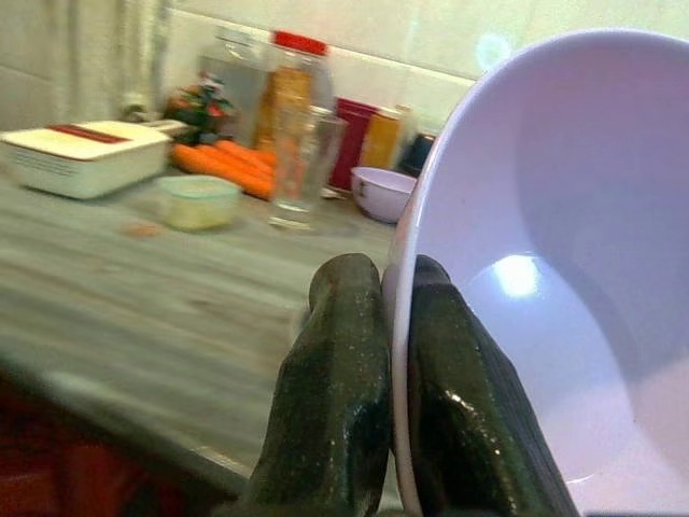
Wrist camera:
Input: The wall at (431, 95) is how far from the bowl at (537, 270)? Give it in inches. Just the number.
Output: 30.3
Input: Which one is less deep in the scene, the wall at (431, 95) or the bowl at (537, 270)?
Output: bowl
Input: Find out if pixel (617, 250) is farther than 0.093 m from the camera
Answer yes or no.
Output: Yes.
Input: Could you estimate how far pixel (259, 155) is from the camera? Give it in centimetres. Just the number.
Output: 78.8
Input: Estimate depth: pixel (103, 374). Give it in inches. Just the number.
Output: 10.3
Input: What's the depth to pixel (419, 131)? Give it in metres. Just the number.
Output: 0.789
